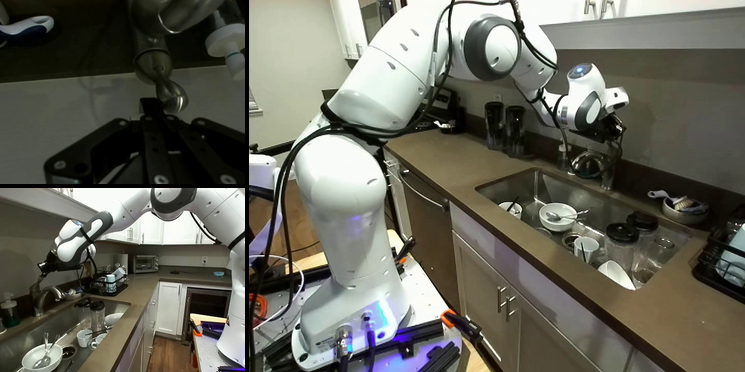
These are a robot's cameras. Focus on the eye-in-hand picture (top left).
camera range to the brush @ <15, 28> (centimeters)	29.3
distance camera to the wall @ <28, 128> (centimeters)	33.3
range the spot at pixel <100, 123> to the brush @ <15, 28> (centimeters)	21.0
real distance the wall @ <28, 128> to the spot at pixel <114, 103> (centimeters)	16.3
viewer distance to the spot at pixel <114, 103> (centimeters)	34.6
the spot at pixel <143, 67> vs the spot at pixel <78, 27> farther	spot at pixel <78, 27>
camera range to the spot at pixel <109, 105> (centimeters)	34.4
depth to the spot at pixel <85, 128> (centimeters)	33.4
